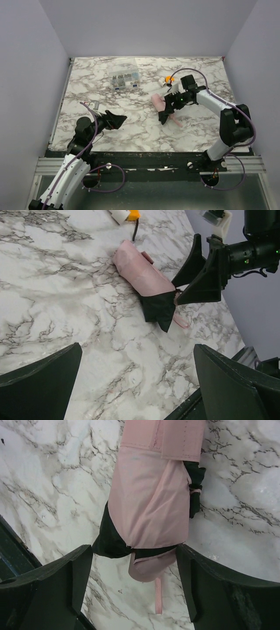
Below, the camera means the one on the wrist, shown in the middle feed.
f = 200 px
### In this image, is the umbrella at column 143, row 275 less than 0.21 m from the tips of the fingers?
No

